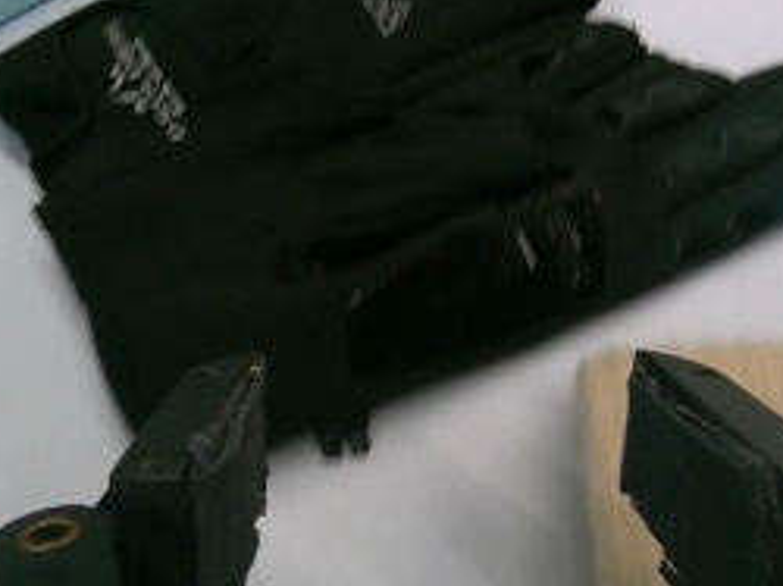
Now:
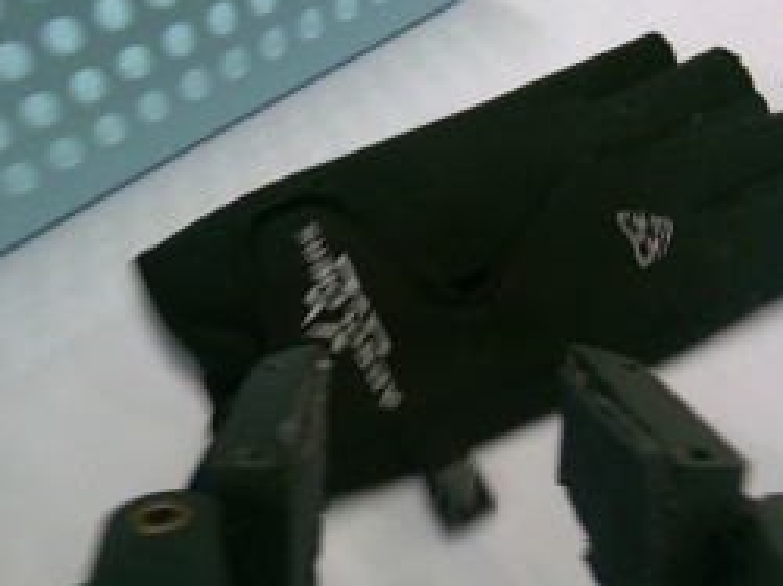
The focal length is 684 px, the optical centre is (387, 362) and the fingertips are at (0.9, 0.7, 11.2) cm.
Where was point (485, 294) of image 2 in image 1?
[257, 57]
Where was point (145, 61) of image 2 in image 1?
out of view
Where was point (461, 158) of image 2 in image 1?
out of view
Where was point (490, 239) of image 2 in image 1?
[260, 21]
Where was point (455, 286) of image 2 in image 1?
[232, 55]
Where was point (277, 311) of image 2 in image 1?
[87, 86]
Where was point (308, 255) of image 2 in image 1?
[112, 43]
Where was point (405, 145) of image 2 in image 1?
out of view
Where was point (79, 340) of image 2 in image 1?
out of view
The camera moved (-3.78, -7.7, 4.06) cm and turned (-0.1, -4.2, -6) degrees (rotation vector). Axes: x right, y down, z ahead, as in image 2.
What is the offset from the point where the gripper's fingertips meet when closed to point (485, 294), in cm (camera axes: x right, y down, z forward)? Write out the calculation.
In image 1: (257, 57)
Lens distortion: small
Without the rotation = (257, 57) rotated by (0.1, 4.2, 6) degrees = (340, 49)
Parallax in y = 49 - 294 = -245 px
Pixels from centre = 49 - 362 = -313 px
Depth = (focal length × move down - pixels from centre × move ahead) / parallax = (684 × (-7.7) - (-313) × 4.06) / (-245) = (-5266.8 - (-1270.78)) / (-245) = -3996.02 / (-245) = 16.3 cm
Right of the camera = (x - centre x) × depth / focal length = (485 - 387) × 16.3 / 684 = 2.3 cm
Down from the camera = (y - centre y) × depth / focal length = (294 - 362) × 16.3 / 684 = -1.6 cm
Offset = (right, down, depth) - fingertips = (2.3, -1.6, 16.3) - (0.9, 0.7, 11.2) = (1.4, -2.3, 5.1) cm
Is that point where the fingertips would close? no
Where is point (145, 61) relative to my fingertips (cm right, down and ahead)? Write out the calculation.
In image 1: out of view, so can't triangulate
Depth ≈ 19.7 cm
Right of the camera = (x - centre x) × depth / focal length = (145 - 387) × 19.7 / 684 = -7.0 cm
Down from the camera = (y - centre y) × depth / focal length = (61 - 362) × 19.7 / 684 = -8.7 cm
Offset = (right, down, depth) - fingertips = (-7.0, -8.7, 19.7) - (0.9, 0.7, 11.2) = (-7.9, -9.4, 8.5) cm
Is that point where the fingertips would close? no
